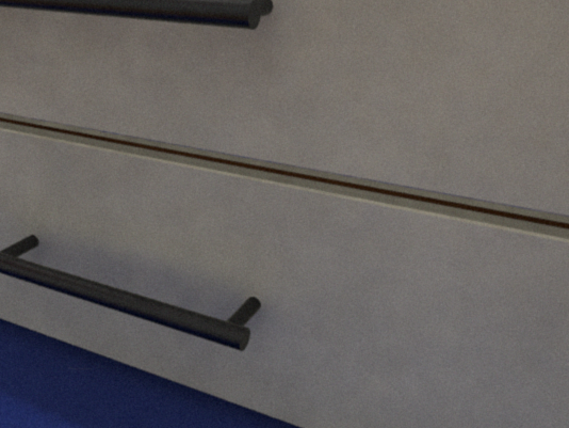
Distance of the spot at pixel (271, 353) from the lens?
about 0.329 m
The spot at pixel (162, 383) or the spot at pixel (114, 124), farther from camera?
the spot at pixel (162, 383)
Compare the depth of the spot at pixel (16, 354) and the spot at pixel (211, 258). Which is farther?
the spot at pixel (16, 354)
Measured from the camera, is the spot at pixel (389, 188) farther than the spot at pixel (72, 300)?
no
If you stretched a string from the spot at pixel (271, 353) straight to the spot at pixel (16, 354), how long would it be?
about 0.173 m
